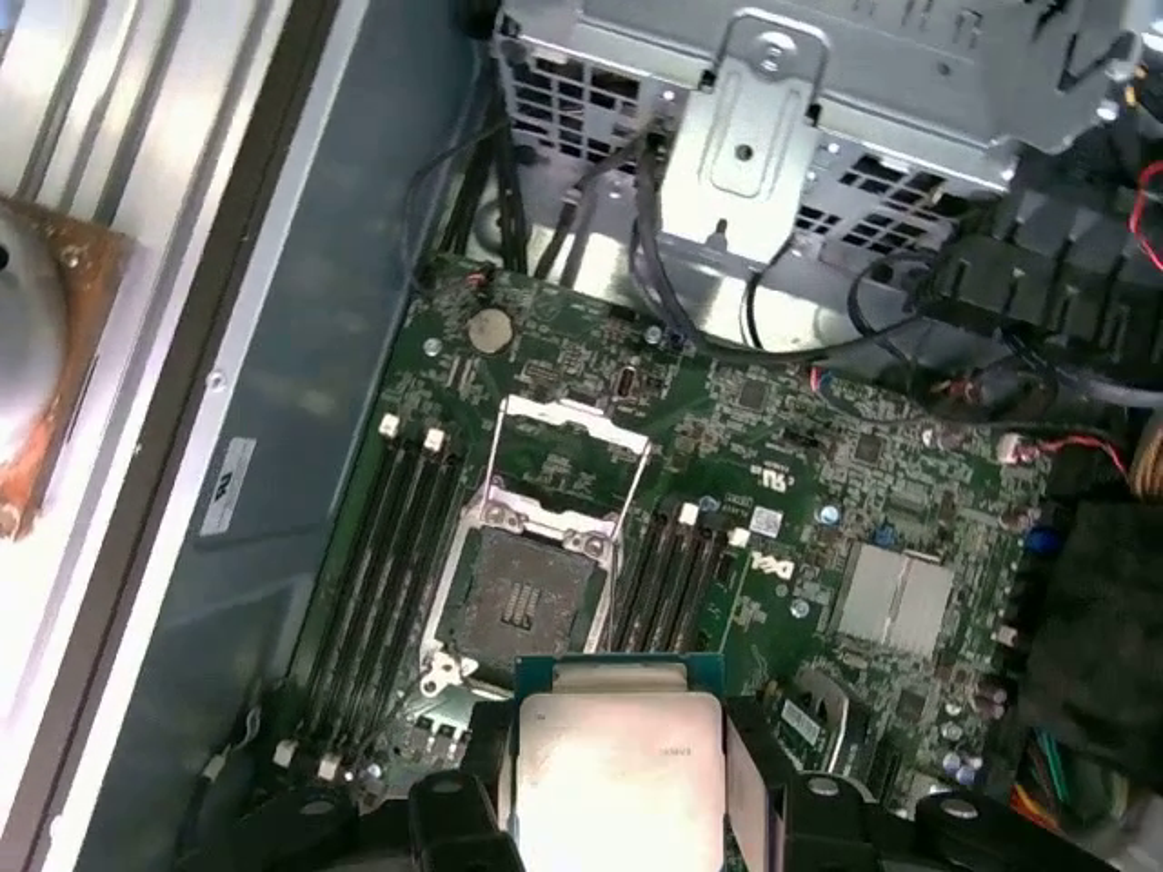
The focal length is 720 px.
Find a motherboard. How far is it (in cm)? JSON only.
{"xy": [575, 482], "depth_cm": 32.7}
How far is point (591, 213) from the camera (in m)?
0.348
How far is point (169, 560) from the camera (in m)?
0.176
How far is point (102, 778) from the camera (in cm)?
17.3
